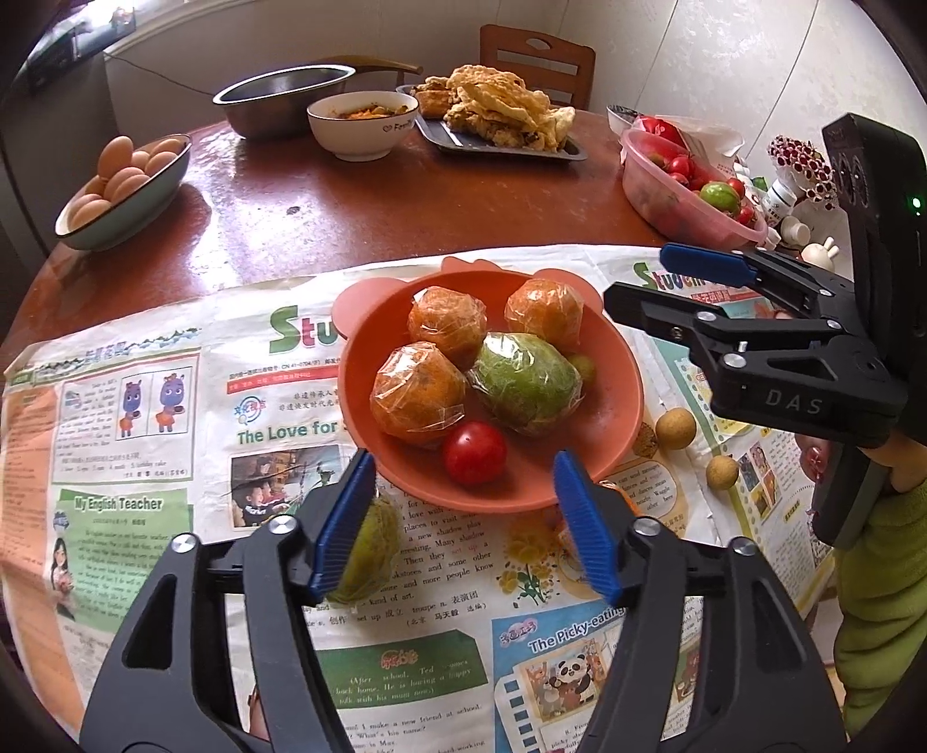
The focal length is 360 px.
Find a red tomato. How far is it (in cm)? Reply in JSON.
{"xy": [474, 450], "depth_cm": 14.7}
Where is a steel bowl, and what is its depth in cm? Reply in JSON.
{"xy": [265, 105], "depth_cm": 26.5}
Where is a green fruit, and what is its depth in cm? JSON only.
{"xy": [519, 375], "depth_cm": 15.5}
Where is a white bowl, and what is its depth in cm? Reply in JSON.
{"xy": [368, 139], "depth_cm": 27.5}
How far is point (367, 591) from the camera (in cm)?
10.9
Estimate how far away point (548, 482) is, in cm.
16.5
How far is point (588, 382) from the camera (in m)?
0.18
